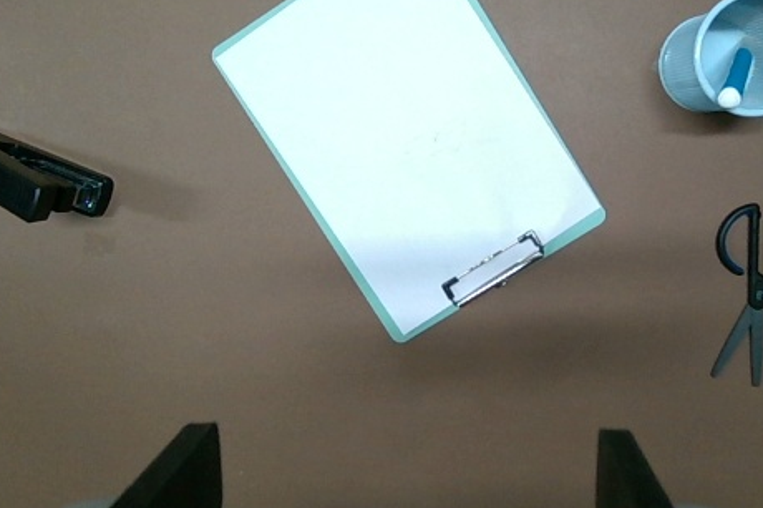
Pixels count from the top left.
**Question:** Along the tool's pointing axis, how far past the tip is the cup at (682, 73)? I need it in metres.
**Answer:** around 0.343 m

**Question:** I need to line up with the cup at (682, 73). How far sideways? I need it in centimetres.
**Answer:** right: 18.7 cm

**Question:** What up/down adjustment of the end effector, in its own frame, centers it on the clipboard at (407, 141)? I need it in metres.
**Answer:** up: 0.073 m

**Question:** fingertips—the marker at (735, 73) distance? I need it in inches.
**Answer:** around 16.1 in

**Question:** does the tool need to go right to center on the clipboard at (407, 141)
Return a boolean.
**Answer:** false

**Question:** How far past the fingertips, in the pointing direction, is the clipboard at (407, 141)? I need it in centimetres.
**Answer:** around 41.0 cm

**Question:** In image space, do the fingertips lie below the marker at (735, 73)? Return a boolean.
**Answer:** true

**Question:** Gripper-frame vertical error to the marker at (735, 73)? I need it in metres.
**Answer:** up: 0.124 m

